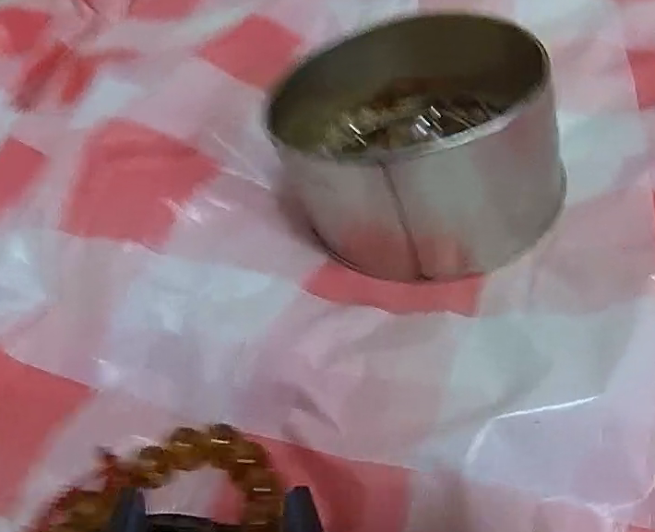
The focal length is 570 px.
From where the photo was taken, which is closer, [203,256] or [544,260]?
[544,260]

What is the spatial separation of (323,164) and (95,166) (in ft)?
0.34

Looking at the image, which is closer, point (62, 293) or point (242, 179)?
point (62, 293)

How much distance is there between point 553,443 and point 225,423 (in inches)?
3.46

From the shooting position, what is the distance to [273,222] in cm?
21.0

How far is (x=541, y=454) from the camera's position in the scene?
12.3 centimetres

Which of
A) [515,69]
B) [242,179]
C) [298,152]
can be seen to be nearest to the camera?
[298,152]

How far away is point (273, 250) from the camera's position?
197 millimetres

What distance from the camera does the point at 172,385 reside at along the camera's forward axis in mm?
162

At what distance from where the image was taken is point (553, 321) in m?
0.15

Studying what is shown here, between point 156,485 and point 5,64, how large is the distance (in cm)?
40.4

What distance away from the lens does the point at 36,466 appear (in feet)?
0.49

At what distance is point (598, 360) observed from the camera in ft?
0.43

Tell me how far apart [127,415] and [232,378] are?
0.04 metres

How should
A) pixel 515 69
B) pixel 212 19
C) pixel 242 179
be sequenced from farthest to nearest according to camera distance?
pixel 212 19
pixel 242 179
pixel 515 69

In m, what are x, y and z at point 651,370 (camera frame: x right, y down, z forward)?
(0.083, 0.022, 0.125)

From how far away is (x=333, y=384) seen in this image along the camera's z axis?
0.497 ft

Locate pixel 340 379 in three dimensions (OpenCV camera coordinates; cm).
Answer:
(0.4, 3.0, 15.2)

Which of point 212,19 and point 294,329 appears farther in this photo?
point 212,19

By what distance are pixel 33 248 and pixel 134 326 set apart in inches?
2.60

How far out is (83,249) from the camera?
202mm

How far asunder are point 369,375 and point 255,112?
0.15m

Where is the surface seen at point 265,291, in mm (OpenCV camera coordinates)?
(-20, 8, 181)
